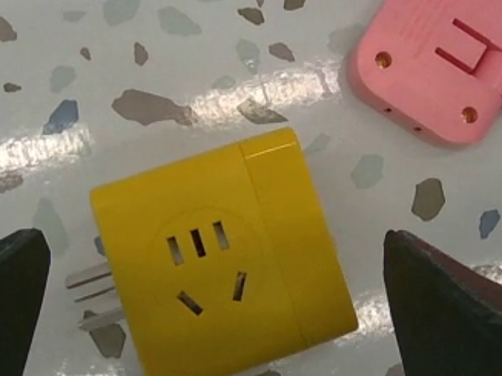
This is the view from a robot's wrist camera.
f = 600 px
Suppose the pink adapter at (450, 42) got nudged directly toward the yellow adapter at (223, 267). Would it move to the left or right in the image? Answer: left
Copying the photo's arrangement of the yellow adapter at (223, 267) and the pink adapter at (450, 42) onto a shelf, which side would the yellow adapter at (223, 267) occupy, left or right? Answer: left
Cropping in from just one edge, from which edge, top or bottom, would the yellow adapter at (223, 267) survive longer than the pink adapter at (450, 42)? Answer: top
